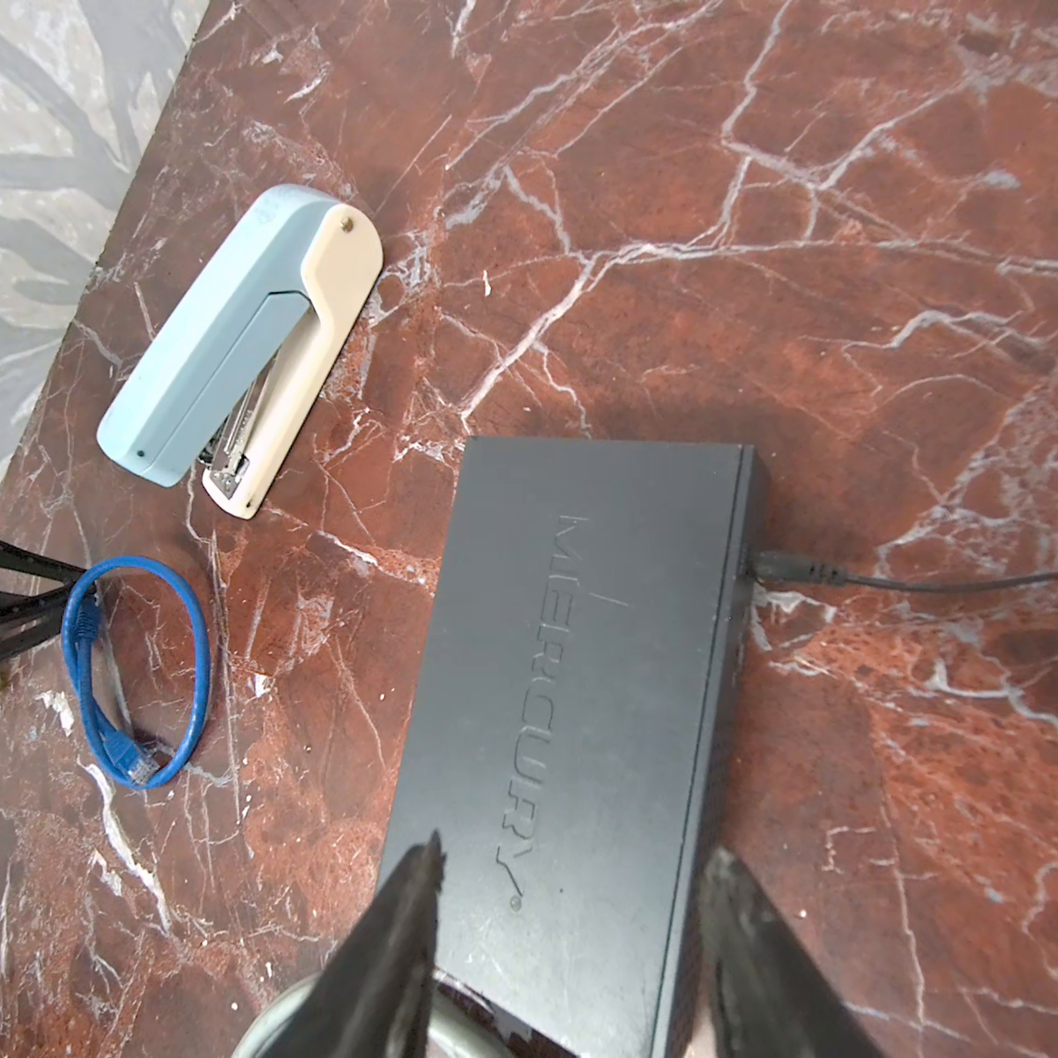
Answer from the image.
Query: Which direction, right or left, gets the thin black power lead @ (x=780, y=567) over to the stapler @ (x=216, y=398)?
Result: Left
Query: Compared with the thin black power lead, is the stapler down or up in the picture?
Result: Up
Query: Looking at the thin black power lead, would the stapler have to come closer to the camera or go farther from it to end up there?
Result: Closer
